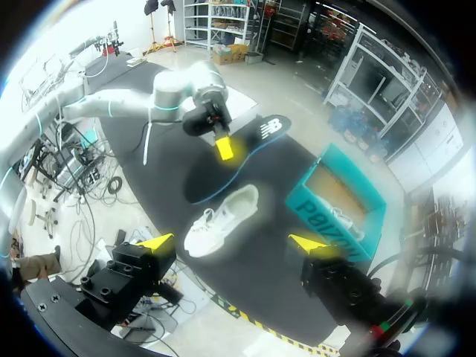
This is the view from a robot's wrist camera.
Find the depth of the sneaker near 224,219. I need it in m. That's 0.394 m.
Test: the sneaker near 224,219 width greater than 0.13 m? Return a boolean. False
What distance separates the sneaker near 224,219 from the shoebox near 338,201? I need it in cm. That's roughly 52.7 cm.
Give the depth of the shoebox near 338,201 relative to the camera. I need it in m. The camera is 0.581 m from the shoebox near 338,201.
